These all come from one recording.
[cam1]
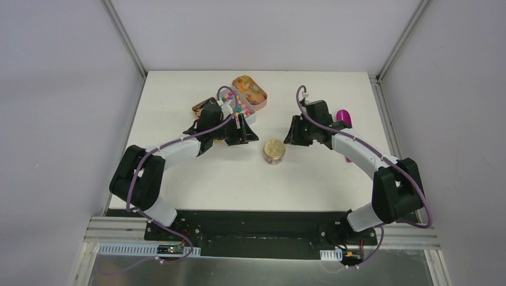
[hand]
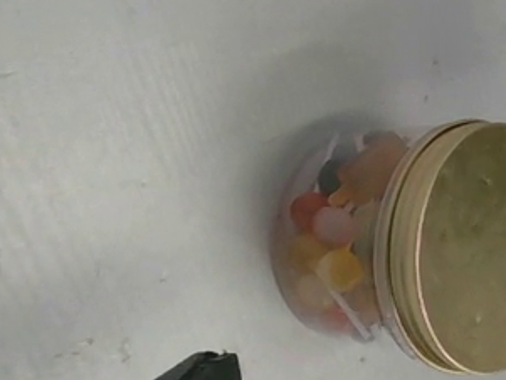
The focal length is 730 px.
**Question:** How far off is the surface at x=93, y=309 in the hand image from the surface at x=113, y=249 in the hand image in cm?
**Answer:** 1.8 centimeters.

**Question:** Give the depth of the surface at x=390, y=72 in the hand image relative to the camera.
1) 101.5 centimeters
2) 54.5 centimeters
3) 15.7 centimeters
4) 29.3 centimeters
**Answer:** 4

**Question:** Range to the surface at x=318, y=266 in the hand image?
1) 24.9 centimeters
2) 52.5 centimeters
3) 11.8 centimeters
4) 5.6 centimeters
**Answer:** 1

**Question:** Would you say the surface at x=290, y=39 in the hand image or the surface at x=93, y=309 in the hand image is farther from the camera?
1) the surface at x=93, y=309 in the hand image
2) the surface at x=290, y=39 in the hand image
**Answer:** 2

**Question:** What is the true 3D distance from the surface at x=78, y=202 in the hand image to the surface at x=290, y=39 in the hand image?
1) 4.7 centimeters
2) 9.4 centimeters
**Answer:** 2

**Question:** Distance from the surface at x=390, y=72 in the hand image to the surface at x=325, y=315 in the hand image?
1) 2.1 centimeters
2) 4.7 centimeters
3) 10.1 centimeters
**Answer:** 3

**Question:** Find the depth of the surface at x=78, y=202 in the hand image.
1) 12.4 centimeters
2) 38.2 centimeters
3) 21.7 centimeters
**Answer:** 3

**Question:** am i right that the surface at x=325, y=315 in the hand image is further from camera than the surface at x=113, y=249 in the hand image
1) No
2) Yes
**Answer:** 2

